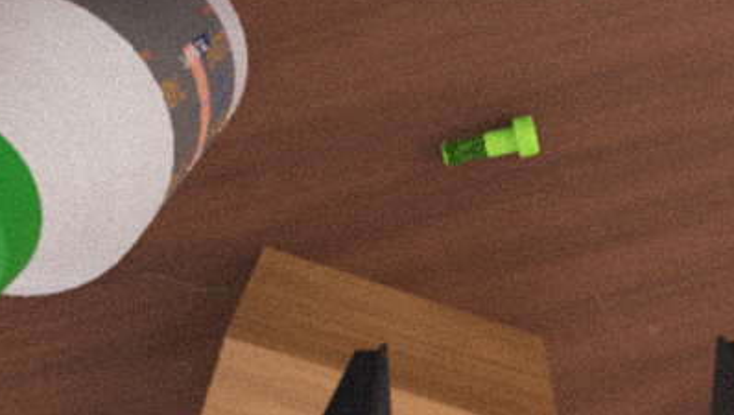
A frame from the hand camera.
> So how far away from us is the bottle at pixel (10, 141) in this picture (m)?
The bottle at pixel (10, 141) has a depth from the camera of 0.147 m.
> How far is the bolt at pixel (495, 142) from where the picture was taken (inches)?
In camera coordinates, the bolt at pixel (495, 142) has a depth of 9.4 in.
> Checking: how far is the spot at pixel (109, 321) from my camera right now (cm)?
The spot at pixel (109, 321) is at a depth of 27.1 cm.
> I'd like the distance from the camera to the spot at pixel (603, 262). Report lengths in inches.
The distance between the lens and the spot at pixel (603, 262) is 10.0 in.
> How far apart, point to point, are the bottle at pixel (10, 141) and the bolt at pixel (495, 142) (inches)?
The real-world distance between the bottle at pixel (10, 141) and the bolt at pixel (495, 142) is approximately 4.8 in.
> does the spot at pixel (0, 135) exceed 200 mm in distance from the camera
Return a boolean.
False
